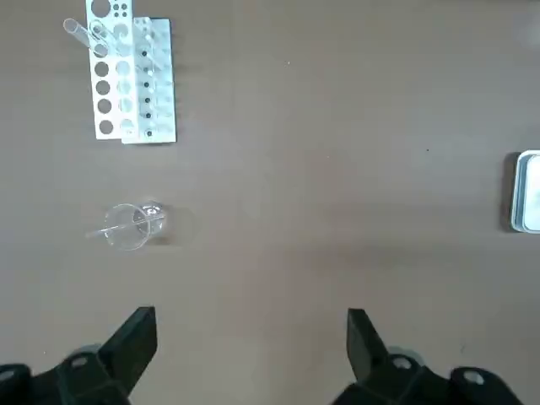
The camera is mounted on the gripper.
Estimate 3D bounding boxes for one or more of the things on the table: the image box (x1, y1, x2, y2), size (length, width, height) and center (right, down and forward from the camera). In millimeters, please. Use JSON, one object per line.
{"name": "clear plastic cup", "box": [103, 201, 165, 251], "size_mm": [117, 91, 20], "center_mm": [-260, 47, 621]}

